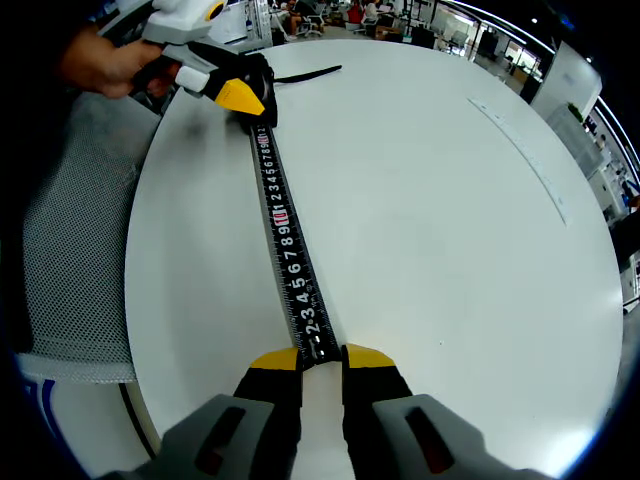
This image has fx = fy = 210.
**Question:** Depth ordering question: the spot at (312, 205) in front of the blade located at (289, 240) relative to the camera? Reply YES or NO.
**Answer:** NO

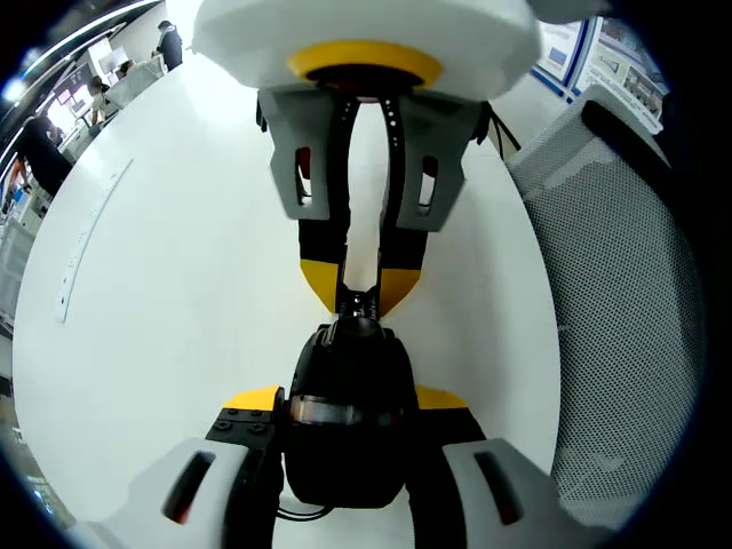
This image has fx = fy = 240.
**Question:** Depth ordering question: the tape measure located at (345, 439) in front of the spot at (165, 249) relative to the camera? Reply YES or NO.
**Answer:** YES

